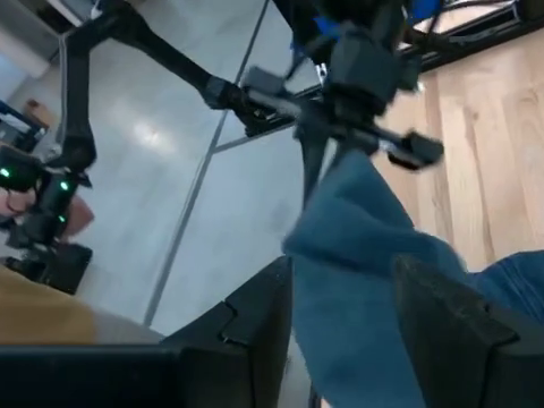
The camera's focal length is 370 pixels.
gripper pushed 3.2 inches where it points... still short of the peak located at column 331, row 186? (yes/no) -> Yes.
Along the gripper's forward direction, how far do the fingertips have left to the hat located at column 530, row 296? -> I'd say 8.3 inches.
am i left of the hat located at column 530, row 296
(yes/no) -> Yes.
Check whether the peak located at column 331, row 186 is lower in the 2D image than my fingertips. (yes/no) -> No.
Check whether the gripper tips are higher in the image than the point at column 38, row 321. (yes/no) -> Yes.
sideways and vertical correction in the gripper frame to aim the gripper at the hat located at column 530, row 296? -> Move the gripper 8.4 inches right and 6.1 inches down.
